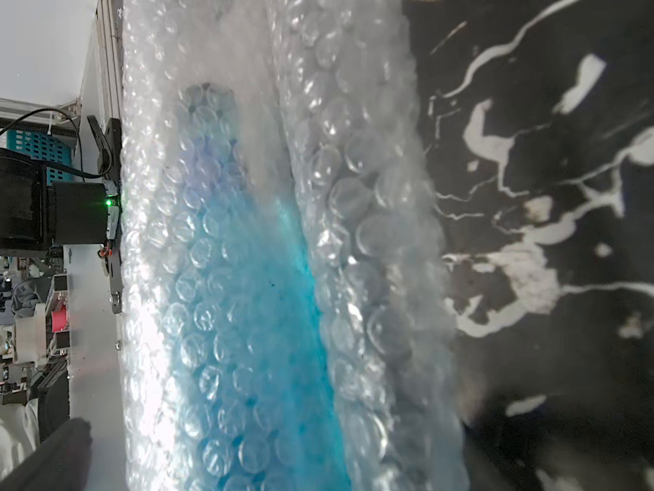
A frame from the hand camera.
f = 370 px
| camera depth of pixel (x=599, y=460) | 0.089 meters. |
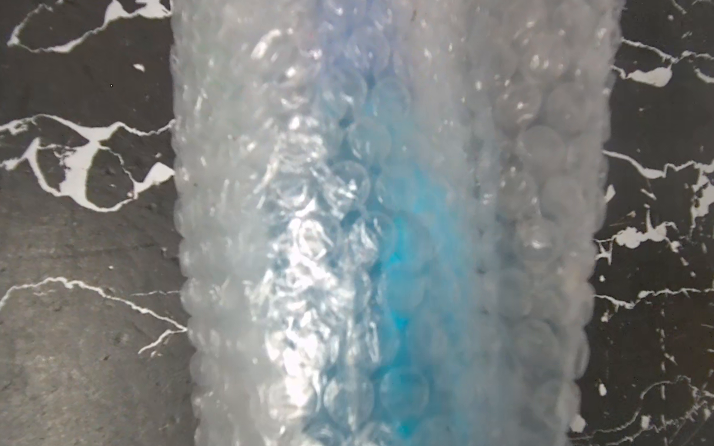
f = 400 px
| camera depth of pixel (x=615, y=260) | 0.162 meters. |
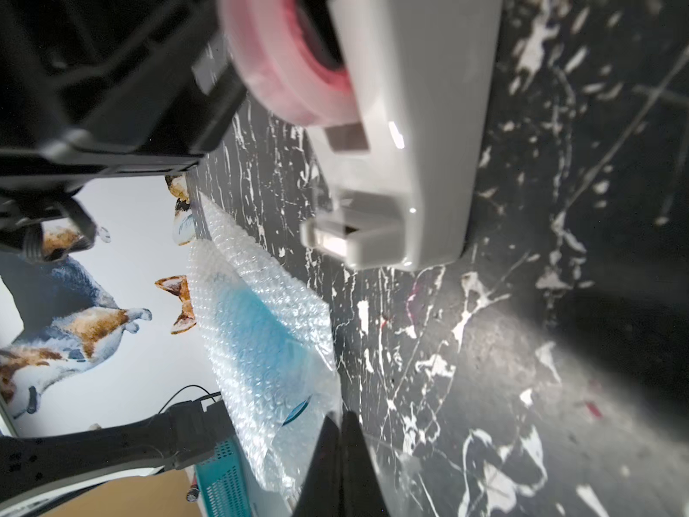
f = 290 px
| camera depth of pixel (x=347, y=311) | 0.183 meters. |
